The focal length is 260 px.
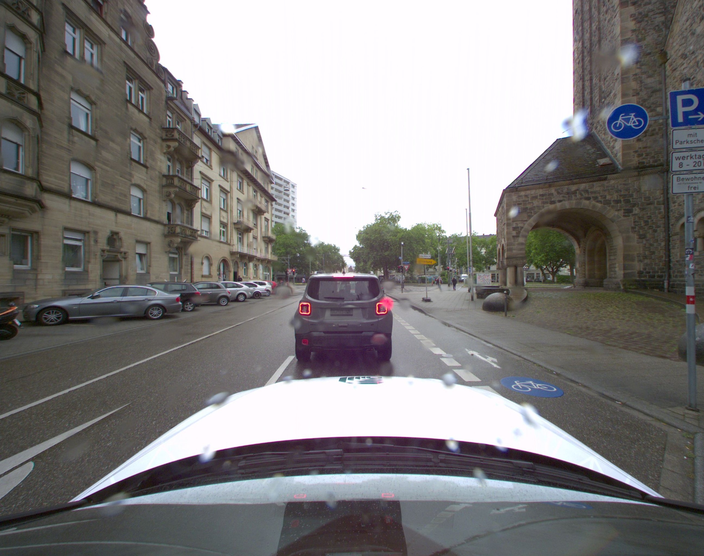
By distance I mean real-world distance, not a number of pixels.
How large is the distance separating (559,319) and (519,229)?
900 centimetres

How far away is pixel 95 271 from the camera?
14559mm

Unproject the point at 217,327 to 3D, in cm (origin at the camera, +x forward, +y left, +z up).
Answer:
(889, 469, -171)

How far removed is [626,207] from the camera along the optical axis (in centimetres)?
1394

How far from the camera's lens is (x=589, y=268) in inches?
725

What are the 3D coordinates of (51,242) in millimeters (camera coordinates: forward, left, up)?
(12425, 14404, 1609)

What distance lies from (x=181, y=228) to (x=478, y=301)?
21.8 meters

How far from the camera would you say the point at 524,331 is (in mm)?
7177

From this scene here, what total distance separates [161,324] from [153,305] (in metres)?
1.26

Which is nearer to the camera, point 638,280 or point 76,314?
point 76,314

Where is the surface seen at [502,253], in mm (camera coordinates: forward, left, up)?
(19083, -10553, 1611)

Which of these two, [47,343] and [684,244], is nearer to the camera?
[47,343]

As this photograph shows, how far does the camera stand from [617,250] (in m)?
14.6

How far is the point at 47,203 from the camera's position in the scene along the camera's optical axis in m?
12.3

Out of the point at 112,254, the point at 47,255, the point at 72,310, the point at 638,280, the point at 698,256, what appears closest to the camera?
the point at 72,310

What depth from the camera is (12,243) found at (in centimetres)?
1105

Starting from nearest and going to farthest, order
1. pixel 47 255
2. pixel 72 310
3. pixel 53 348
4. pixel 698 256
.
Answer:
pixel 53 348 < pixel 72 310 < pixel 698 256 < pixel 47 255

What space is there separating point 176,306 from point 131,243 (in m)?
9.35

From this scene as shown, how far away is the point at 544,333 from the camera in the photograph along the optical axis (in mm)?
6957

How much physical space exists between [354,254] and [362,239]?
4995 millimetres

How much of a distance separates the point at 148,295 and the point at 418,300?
1453cm

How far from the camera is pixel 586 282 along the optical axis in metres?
18.4

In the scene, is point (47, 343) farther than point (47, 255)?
No
